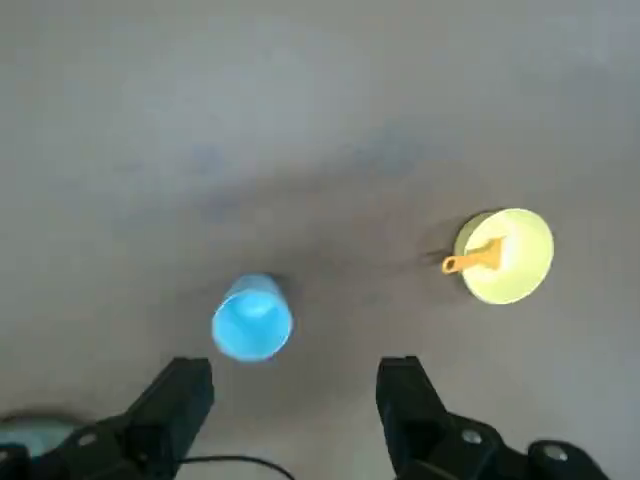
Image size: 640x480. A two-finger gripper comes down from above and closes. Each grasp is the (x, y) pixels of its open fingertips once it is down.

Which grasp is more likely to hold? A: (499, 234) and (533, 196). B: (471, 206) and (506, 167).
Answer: A

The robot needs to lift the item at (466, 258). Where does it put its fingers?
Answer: [[477, 301], [482, 241]]

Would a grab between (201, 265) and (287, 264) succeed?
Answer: No

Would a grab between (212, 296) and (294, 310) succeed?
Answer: Yes

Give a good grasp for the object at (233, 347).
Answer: [[213, 298], [291, 298]]

